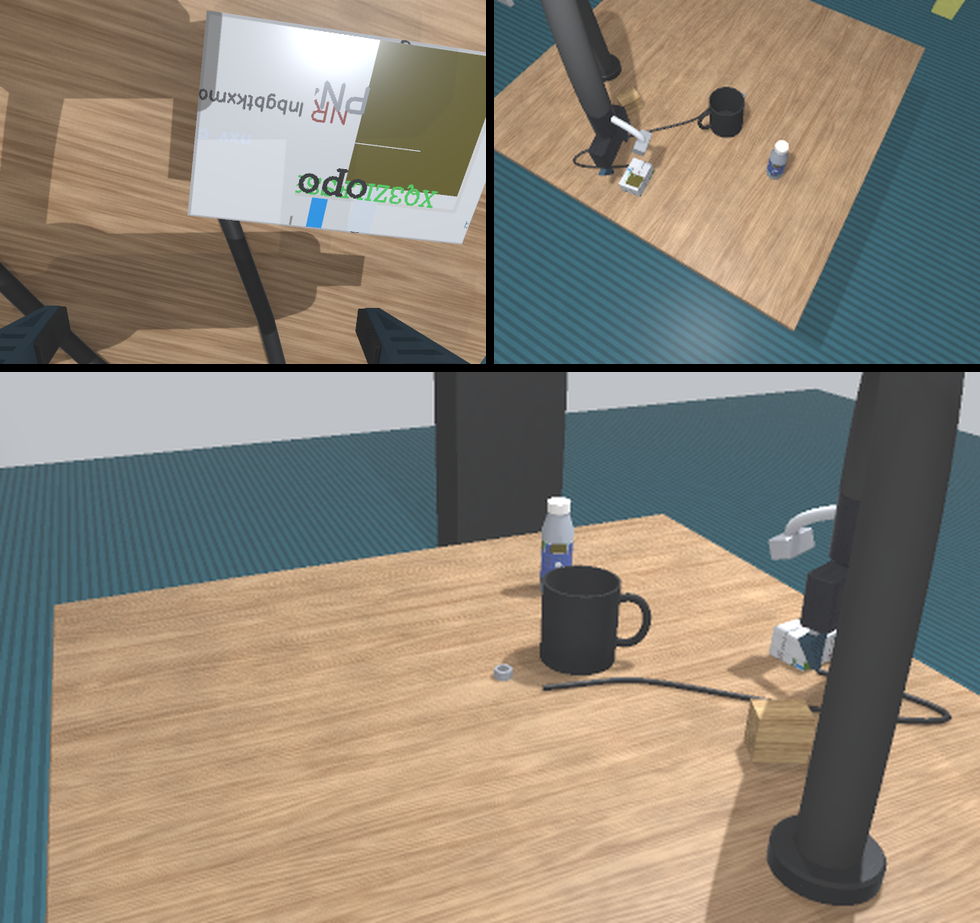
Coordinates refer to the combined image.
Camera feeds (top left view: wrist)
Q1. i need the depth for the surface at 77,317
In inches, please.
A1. 6.0 in.

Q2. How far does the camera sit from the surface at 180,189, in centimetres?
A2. 13.4 cm.

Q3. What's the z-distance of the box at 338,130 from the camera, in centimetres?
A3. 9.0 cm.

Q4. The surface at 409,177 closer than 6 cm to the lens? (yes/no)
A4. No.

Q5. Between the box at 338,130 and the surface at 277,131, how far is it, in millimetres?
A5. 15 mm.

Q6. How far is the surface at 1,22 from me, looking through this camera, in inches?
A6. 4.4 in.

